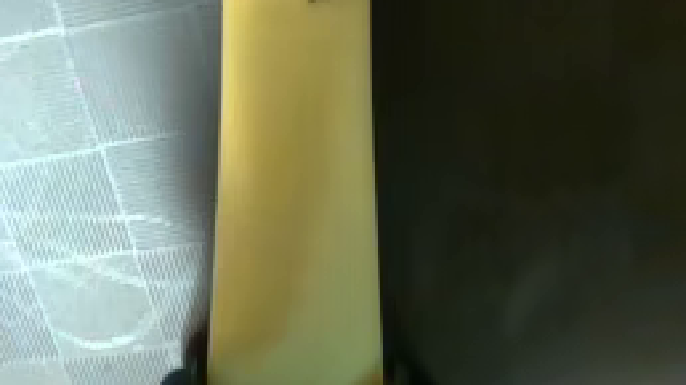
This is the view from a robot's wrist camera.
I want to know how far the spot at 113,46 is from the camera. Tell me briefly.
Close to 8.1 centimeters.
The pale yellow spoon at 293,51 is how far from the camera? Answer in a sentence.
It's 7.7 centimeters away.
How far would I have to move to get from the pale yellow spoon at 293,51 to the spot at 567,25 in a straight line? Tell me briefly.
Best guess: 2.5 centimeters.
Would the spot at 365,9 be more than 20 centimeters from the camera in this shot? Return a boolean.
False
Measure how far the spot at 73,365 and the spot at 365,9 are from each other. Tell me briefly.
About 5.4 centimeters, straight-line.
